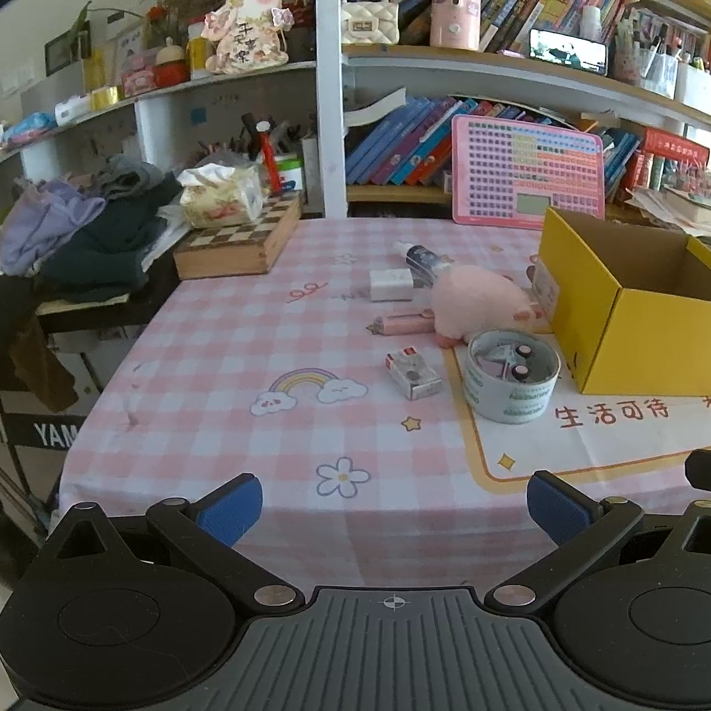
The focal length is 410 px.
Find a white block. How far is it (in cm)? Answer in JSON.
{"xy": [391, 285], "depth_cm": 48.4}
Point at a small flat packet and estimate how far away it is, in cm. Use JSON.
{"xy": [414, 375], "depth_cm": 37.1}
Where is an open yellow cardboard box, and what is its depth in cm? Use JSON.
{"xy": [663, 334], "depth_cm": 32.1}
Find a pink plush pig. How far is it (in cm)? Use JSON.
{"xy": [477, 307], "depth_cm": 39.6}
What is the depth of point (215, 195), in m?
0.540
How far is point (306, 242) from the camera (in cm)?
64.5
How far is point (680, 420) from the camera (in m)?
0.347
